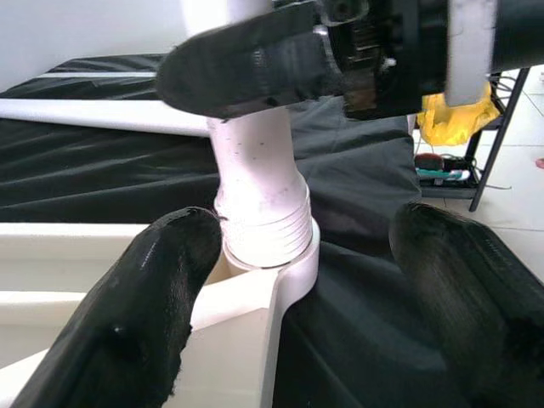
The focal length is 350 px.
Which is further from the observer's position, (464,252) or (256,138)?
(256,138)

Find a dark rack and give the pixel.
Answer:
(485,136)

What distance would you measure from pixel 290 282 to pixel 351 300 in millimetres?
49

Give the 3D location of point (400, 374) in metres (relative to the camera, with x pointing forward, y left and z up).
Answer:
(0.200, -0.072, -0.099)

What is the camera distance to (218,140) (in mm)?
189

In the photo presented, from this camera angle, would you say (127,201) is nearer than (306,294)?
No

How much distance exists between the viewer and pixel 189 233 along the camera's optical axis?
0.281ft

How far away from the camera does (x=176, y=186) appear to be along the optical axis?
35.6 centimetres

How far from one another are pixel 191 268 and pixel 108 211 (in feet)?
1.041

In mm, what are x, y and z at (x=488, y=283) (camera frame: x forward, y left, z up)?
(62, -38, -14)

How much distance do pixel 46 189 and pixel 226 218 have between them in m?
0.316

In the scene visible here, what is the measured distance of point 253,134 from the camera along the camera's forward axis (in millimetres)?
179

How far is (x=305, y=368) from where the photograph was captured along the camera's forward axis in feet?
0.674

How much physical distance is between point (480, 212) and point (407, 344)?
904 mm

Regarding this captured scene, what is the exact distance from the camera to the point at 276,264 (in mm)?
218

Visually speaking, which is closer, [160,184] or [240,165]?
[240,165]

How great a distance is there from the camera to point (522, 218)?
93.6 centimetres

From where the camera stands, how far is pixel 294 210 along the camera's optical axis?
0.687 ft
